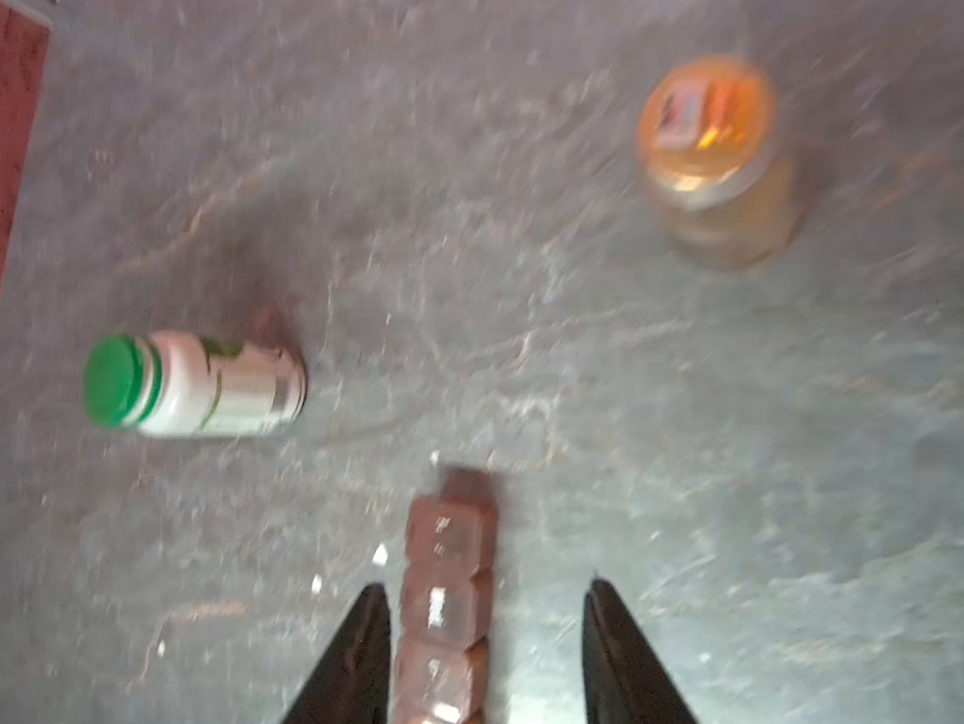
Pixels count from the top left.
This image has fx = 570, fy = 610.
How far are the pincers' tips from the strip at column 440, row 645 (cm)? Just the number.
19.0
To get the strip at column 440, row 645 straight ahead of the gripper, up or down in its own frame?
down
